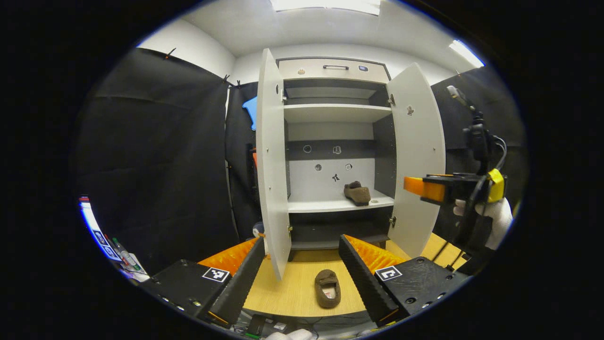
Say how far pixel column 291, row 73 is from pixel column 277, row 170. (in centimeters)

The distance is about 51 centimeters.

Tell me if pixel column 264, row 211 is farther away than pixel column 291, row 73.

No

How far apart are pixel column 210, row 206 and pixel column 253, row 130 in real space, point to point? (in centimeters)

Best guess: 74 centimeters.

